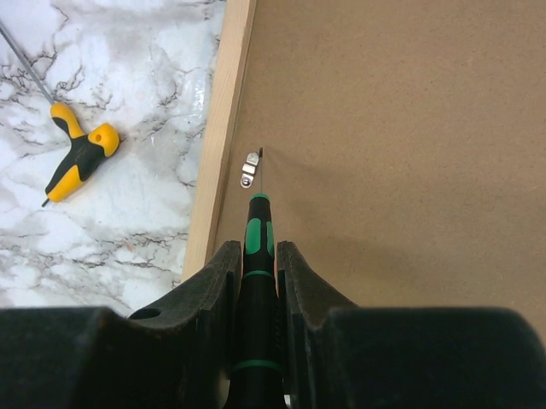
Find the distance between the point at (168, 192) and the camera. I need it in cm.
24.2 centimetres.
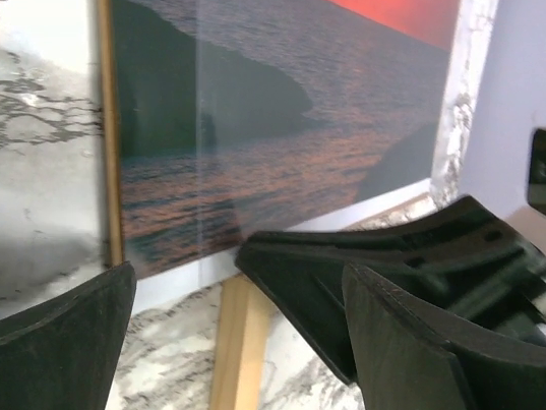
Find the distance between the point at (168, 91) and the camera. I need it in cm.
16.7 centimetres.
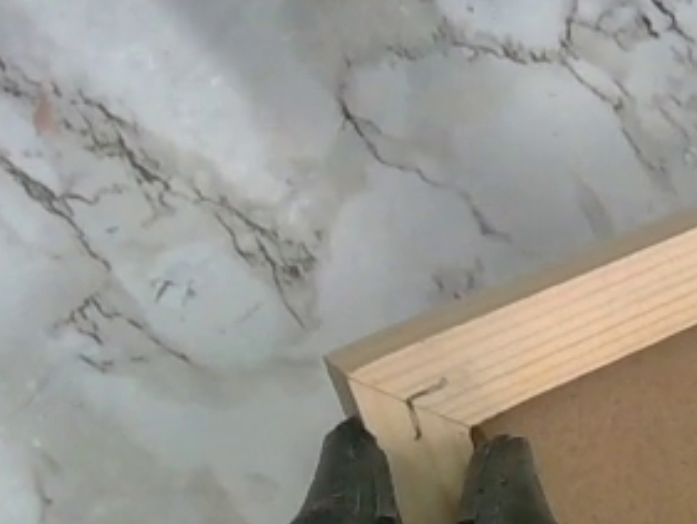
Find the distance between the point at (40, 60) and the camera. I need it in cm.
24.0 centimetres.
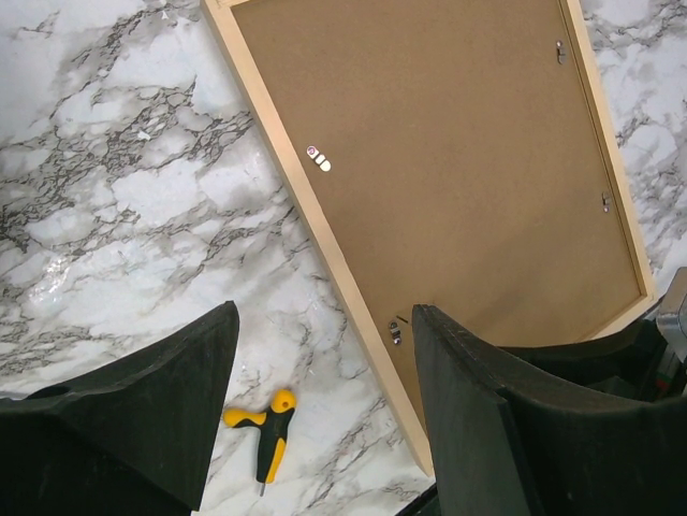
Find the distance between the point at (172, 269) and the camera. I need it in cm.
31.3 centimetres.
